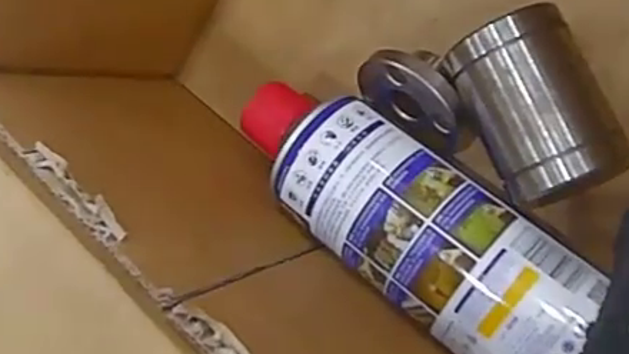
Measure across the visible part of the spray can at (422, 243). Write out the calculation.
True span ≈ 6.2 cm
Opposite edges: (380, 294), (476, 181)
Apparent span = √((476 − 380)² + (294 − 181)²) = 148 px
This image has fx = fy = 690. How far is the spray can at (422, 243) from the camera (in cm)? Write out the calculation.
Distance from the camera = focal length × true span ÷ apparent span = 690 × 6.2 ÷ 148 = 28.9 cm
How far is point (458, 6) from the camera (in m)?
0.326
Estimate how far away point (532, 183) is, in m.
0.266
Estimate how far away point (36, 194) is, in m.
0.250
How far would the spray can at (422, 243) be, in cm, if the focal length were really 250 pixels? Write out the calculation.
Distance from the camera = focal length × true span ÷ apparent span = 250 × 6.2 ÷ 148 = 10.5 cm
